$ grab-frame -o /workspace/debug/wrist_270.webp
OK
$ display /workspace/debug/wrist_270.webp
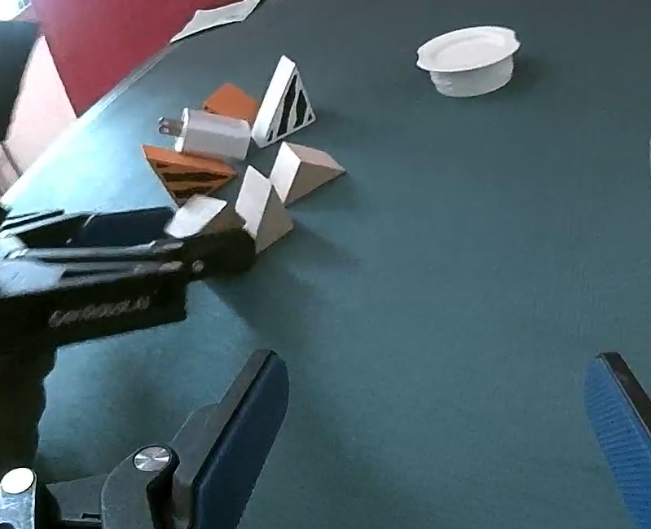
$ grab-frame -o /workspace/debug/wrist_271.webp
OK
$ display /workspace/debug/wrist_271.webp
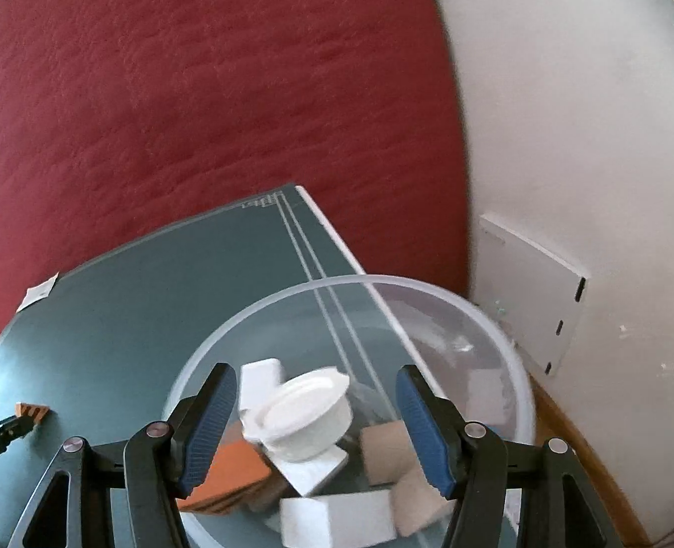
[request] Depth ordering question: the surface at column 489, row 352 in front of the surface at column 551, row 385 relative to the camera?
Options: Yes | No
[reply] Yes
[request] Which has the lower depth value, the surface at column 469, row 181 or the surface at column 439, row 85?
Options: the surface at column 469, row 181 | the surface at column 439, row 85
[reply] the surface at column 439, row 85
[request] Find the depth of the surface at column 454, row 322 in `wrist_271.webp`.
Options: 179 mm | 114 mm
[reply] 179 mm
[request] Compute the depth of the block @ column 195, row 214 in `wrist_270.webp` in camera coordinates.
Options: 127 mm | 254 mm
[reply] 254 mm
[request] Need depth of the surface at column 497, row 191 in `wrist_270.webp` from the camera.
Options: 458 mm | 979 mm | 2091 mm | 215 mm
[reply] 215 mm
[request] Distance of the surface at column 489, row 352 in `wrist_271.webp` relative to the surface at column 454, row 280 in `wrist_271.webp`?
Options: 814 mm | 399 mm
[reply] 814 mm
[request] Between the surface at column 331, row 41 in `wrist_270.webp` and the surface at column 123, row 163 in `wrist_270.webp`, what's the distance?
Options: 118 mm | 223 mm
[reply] 223 mm
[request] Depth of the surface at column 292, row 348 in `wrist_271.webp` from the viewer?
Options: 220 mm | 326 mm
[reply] 220 mm
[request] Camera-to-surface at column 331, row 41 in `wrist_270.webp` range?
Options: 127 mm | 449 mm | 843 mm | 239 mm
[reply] 449 mm
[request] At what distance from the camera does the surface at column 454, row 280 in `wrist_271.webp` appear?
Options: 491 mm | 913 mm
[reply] 913 mm
